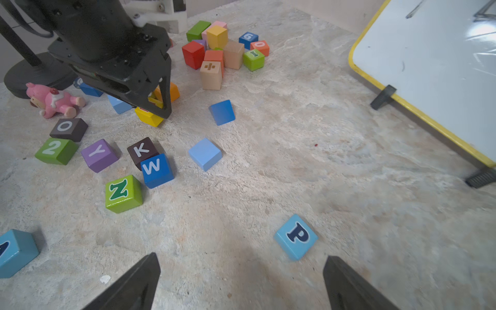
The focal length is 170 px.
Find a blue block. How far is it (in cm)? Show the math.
Location: (295, 237)
Edges: (284, 249), (307, 226)
Apparent span = √((307 - 284)² + (249 - 226)²) = 33 px
True span ≈ 3.1 cm
Distance from the camera = focal length × true span / apparent span = 170 × 3.1 / 33 = 16.0 cm
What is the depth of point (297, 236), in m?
0.165
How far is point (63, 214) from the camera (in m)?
0.202
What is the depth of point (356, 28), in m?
0.397
